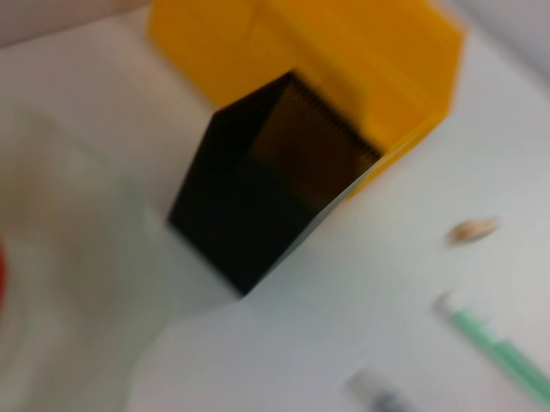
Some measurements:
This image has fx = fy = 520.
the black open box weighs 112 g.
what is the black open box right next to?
a yellow-orange container
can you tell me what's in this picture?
a blurry view of a white surface with a black open box against a yellow-orange container, a green and white stick-like object, a small tan object and a pale translucent shape on the left.
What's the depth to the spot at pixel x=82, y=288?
29.4 cm
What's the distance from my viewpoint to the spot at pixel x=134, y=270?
30.8 cm
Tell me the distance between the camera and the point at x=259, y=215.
28.1 cm
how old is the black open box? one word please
unknown
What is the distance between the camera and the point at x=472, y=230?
41.7 cm
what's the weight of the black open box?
112 g
